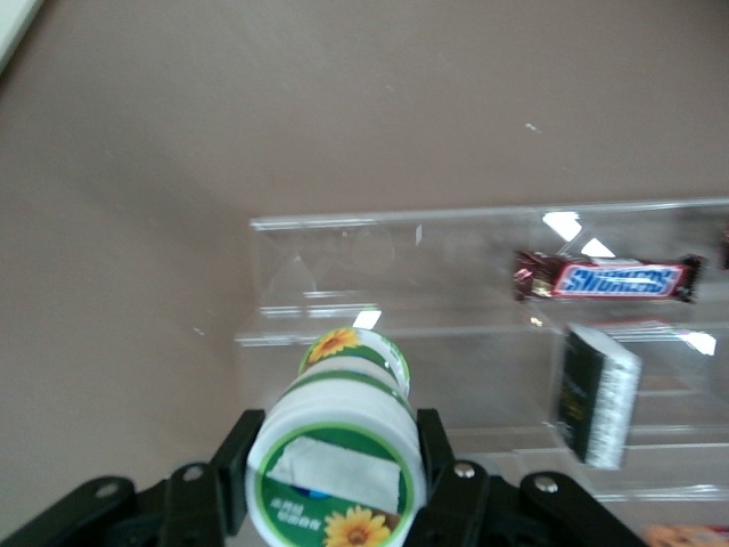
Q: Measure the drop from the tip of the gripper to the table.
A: About 9.6 in.
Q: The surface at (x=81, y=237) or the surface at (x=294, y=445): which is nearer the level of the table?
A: The surface at (x=81, y=237).
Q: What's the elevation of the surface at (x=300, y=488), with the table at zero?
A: About 10.9 in.
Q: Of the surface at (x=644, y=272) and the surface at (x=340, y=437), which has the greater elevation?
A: The surface at (x=340, y=437).
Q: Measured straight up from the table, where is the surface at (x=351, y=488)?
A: About 11.0 in.
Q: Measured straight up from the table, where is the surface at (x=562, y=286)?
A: About 1.8 in.
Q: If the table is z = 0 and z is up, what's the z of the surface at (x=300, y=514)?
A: About 10.9 in.
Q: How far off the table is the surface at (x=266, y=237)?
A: About 0.0 in.
